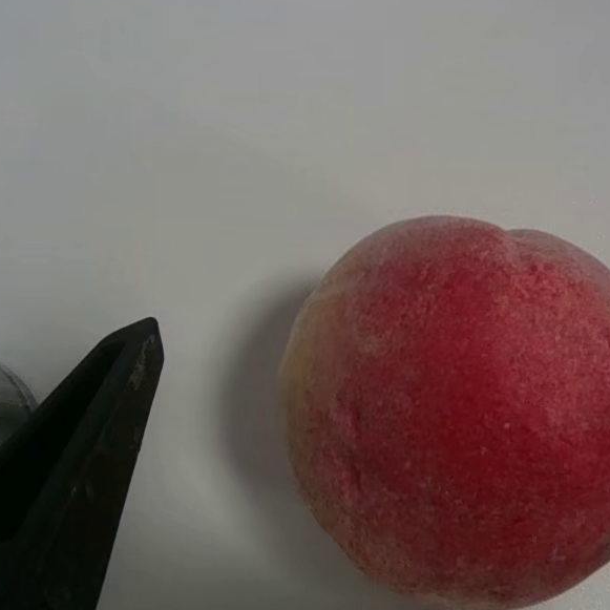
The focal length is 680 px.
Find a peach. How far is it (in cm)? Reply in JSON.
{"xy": [477, 400], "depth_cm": 10.4}
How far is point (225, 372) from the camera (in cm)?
17.7
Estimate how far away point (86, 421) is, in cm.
9.1
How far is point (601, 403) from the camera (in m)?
0.10
